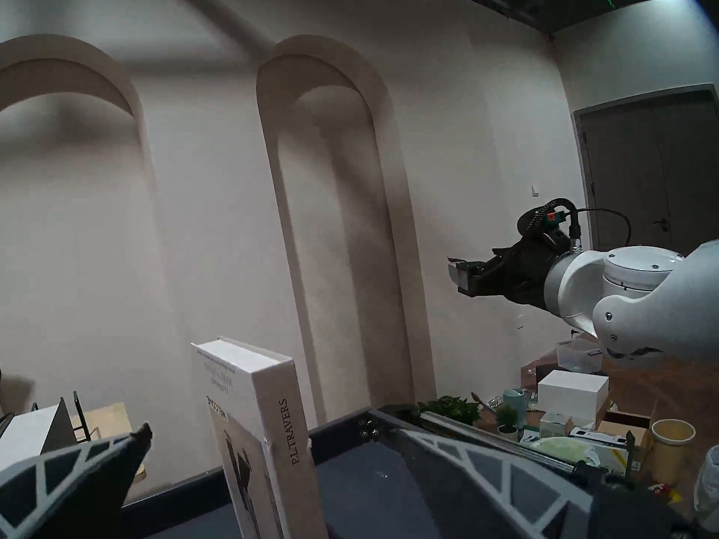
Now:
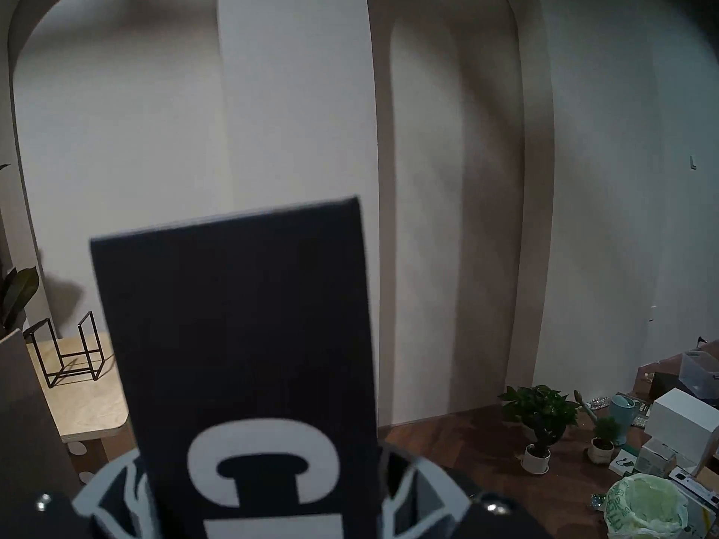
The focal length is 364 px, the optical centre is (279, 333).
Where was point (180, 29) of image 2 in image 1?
[109, 145]
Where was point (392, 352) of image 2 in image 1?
[320, 394]
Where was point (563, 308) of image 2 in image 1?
[445, 332]
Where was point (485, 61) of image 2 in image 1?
[350, 153]
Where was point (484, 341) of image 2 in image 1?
[390, 371]
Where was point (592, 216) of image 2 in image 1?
[451, 257]
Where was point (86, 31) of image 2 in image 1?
[23, 145]
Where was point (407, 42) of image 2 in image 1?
[289, 144]
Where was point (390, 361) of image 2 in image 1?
[320, 402]
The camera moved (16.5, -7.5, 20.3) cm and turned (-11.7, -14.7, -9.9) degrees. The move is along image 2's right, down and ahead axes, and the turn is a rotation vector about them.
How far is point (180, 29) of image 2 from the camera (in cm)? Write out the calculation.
Match in image 1: (109, 145)
Lens distortion: too large to triangulate
Estimated depth ≈ 113.3 cm
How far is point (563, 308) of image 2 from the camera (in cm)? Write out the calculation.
Match in image 1: (445, 332)
Lens distortion: too large to triangulate
Estimated depth ≈ 150.7 cm
